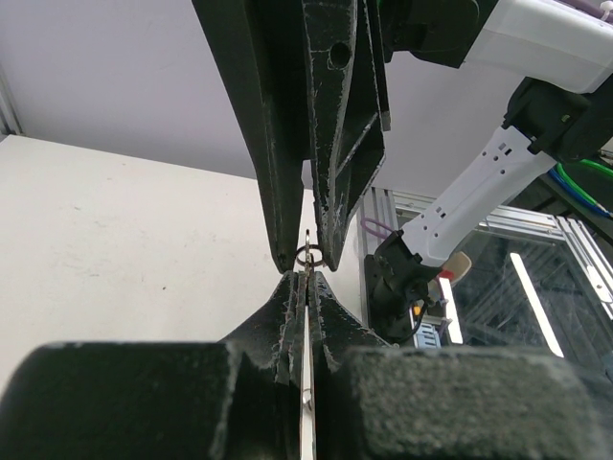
the point at (62, 78) depth: 69.1 centimeters
farthest of the point at (181, 287) and the point at (64, 161): the point at (64, 161)
distance camera to the point at (243, 195): 74.2 centimeters
the point at (105, 253) camera depth: 58.8 centimeters
distance from the point at (113, 325) to the point at (163, 114): 42.5 centimeters
the point at (113, 325) observed depth: 51.1 centimeters
